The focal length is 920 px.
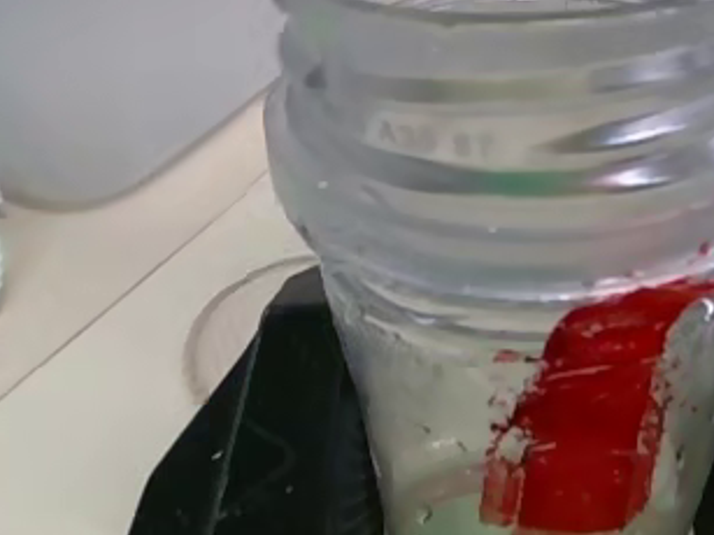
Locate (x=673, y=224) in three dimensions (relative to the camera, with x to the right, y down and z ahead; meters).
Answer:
(0.020, -0.003, 0.056)

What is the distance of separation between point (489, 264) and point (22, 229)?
1.407 ft

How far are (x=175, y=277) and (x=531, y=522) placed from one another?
36.2cm

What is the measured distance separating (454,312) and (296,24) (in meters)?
0.02

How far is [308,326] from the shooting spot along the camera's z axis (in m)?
0.07

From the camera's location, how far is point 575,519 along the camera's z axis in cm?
6.8

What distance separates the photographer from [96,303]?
411mm

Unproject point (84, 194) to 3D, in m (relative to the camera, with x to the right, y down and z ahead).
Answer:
(-0.124, -0.035, 0.433)

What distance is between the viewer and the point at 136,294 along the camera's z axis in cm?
41.2

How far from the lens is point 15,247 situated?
17.43 inches

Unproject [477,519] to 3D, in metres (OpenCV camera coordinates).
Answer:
(0.009, 0.019, 0.070)

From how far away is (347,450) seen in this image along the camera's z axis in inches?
2.60

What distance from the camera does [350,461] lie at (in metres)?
0.07

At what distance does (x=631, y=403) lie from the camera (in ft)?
0.20

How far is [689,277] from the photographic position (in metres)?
0.06
